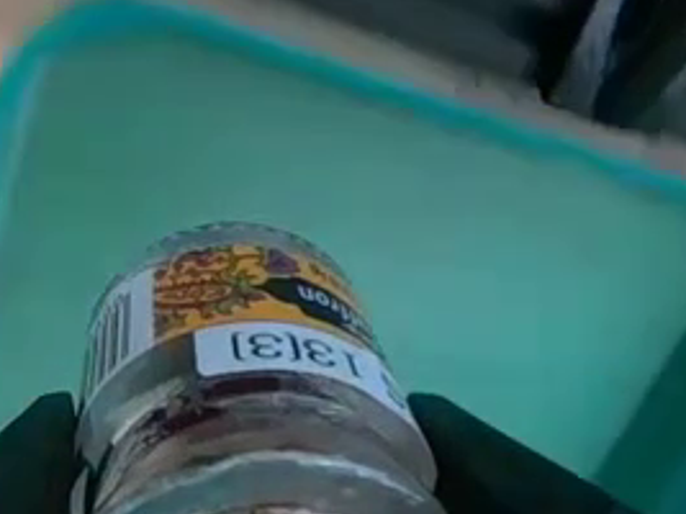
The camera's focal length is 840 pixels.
**Question:** is point [587, 217] nearer to camera compared to point [145, 307]
True or false?
**Answer:** False.

**Question:** Please tell me the depth of point [427, 158] as seen from the camera.
**Answer:** Around 7.1 in.

**Question:** Is point [628, 301] in front of point [358, 345], as seen from the camera? True or false?
**Answer:** False.

**Question:** Out of point [191, 178] and point [635, 330], which one is the farther away?
**Answer:** Point [635, 330].

**Question:** Point [628, 301] to point [427, 158], how far?
**Answer:** Around 2.5 in.

